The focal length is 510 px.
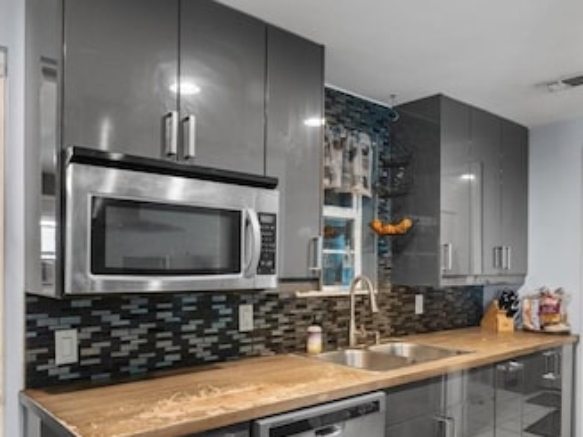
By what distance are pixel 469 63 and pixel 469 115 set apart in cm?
66

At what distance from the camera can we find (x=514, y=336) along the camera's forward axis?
3237mm

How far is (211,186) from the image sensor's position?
5.87 ft

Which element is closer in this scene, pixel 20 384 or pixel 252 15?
pixel 20 384

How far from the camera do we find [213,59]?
75.2 inches

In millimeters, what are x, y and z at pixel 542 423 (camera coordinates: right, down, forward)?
(1467, 1204, 2881)

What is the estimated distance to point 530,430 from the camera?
277cm

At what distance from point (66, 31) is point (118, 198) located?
0.51 meters

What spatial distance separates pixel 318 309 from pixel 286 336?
0.26 metres

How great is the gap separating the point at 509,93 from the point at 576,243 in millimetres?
1117

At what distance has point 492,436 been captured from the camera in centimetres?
249

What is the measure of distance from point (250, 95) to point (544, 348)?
2.24 m

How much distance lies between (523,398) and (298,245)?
164 cm

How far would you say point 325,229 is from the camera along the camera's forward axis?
2834 mm

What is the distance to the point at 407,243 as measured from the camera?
3.06 metres

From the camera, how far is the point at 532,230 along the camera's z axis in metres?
3.60

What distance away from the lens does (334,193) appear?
2902 millimetres

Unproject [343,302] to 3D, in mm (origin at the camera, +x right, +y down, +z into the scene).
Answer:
(289, 482, 2828)

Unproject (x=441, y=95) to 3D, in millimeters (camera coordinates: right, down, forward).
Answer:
(846, -680, 3015)

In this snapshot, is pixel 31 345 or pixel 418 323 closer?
pixel 31 345

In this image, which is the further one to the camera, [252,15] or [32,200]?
[252,15]

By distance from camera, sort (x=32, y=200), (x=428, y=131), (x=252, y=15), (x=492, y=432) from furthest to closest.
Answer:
(x=428, y=131) > (x=492, y=432) > (x=252, y=15) > (x=32, y=200)

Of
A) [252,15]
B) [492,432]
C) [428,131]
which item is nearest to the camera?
[252,15]
